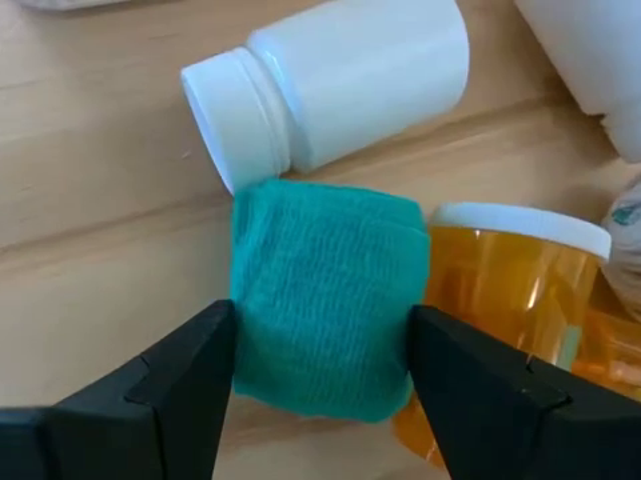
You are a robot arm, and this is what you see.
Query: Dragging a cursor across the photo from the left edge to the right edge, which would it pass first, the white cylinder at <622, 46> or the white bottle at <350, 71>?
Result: The white bottle.
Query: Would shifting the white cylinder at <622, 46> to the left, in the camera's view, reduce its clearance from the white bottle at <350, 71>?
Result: Yes.
